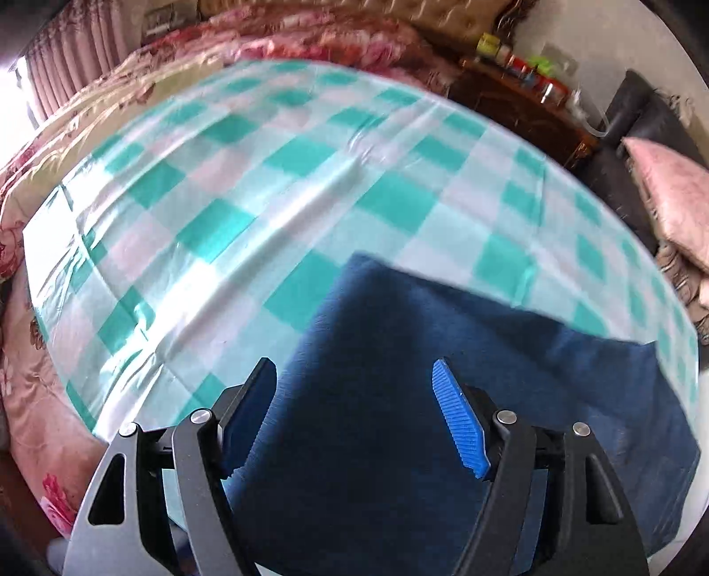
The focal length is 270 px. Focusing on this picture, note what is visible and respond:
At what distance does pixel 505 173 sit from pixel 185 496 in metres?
0.383

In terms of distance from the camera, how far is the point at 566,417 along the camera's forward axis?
0.145 metres

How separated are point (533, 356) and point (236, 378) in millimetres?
207

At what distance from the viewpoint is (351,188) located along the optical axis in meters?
0.233

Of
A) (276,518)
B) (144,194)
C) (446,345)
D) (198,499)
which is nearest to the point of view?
(198,499)

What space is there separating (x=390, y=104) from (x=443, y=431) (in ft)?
1.316

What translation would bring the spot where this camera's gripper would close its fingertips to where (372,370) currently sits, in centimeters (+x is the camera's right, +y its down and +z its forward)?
(0.8, 0.8, 2.4)

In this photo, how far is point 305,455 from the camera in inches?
5.05

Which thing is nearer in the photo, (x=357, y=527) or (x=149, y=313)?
(x=357, y=527)

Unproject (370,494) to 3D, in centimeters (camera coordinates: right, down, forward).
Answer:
(0.7, 11.1, 12.1)

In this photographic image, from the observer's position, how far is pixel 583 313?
7.94 inches

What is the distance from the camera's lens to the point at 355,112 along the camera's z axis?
0.304m

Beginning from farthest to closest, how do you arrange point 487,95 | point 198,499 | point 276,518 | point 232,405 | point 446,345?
point 487,95 > point 446,345 > point 276,518 > point 232,405 > point 198,499

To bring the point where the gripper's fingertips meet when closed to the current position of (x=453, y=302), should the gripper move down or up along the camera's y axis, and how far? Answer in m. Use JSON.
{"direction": "up", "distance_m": 0.031}

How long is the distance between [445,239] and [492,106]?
34.86 inches

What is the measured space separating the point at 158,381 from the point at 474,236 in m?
0.278

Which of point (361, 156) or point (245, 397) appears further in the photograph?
point (361, 156)

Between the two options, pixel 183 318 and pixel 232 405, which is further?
pixel 183 318

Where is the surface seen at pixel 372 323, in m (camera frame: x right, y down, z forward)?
(0.009, 0.018, 0.166)

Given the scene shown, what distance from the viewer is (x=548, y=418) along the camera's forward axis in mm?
144

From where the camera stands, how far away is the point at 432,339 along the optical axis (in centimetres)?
16.5

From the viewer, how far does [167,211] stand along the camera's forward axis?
20.7cm

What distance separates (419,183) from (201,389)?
25.5cm

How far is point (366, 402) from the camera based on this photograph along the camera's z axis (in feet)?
0.473

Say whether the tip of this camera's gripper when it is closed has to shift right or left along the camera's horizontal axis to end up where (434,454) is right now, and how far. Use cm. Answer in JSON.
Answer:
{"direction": "right", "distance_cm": 4.3}

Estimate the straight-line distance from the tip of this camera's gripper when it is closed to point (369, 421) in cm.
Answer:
3.6

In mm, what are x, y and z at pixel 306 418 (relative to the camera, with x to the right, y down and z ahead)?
(-28, 68, 137)
